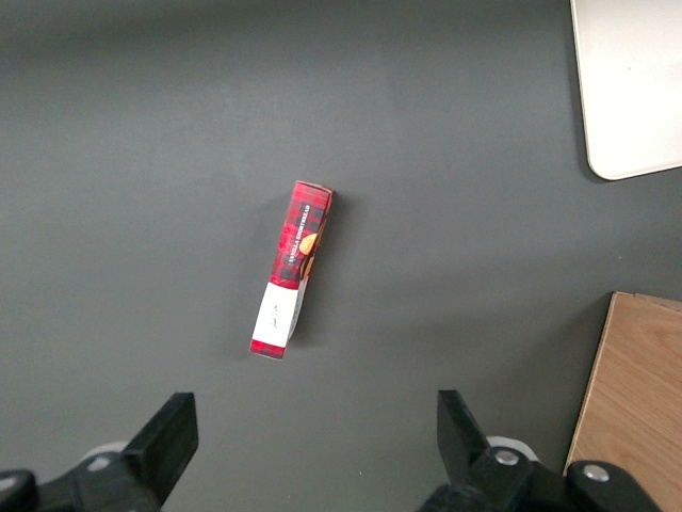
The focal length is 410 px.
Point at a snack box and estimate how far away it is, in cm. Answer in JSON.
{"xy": [293, 284], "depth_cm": 48.2}
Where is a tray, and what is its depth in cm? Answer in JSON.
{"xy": [635, 85], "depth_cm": 51.7}
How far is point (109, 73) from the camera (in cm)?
52.2
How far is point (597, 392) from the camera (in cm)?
56.0
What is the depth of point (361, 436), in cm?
60.7
